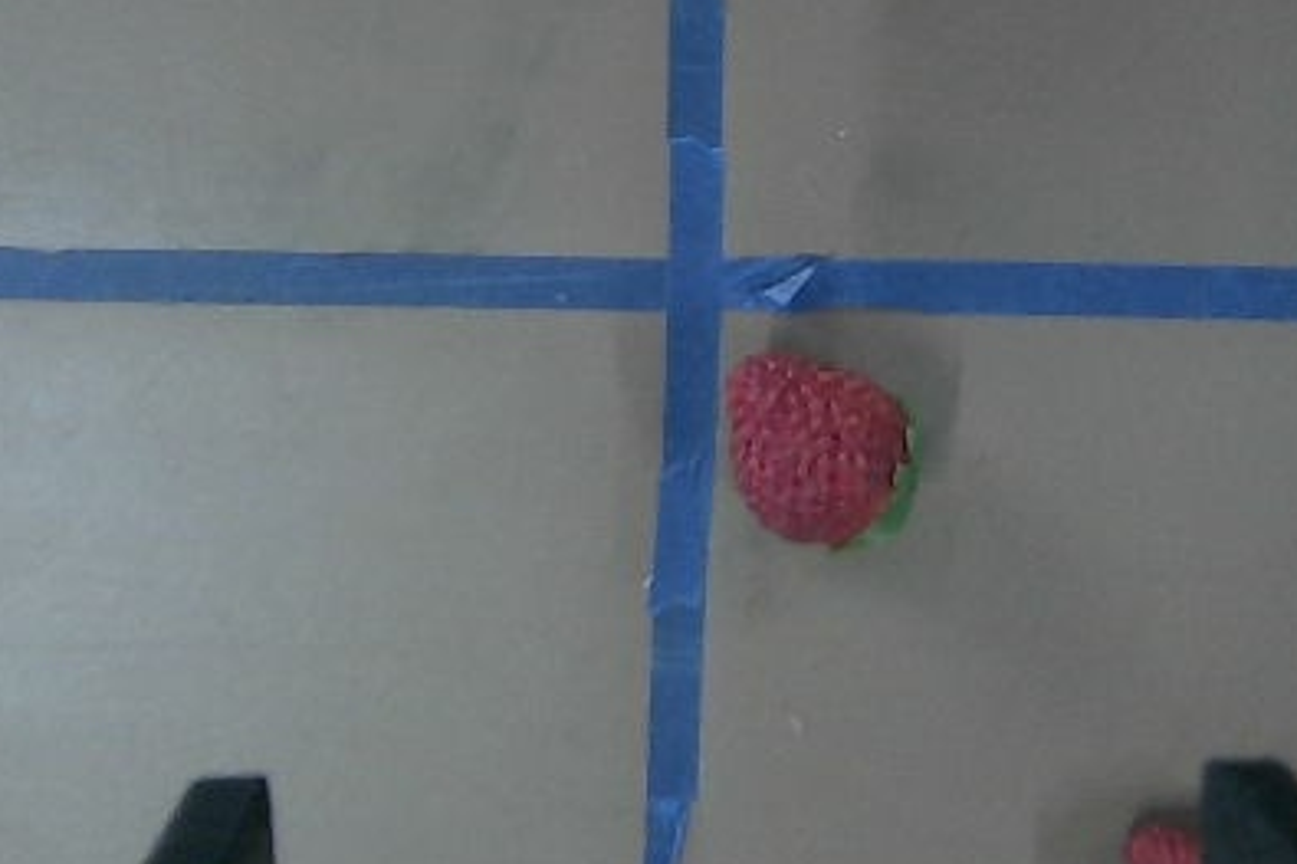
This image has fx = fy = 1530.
To grasp the small red strawberry at pixel 822,445, what opening width is needed?
3.0 centimetres

distance from camera to the small red strawberry at pixel 822,445?
25.6 centimetres

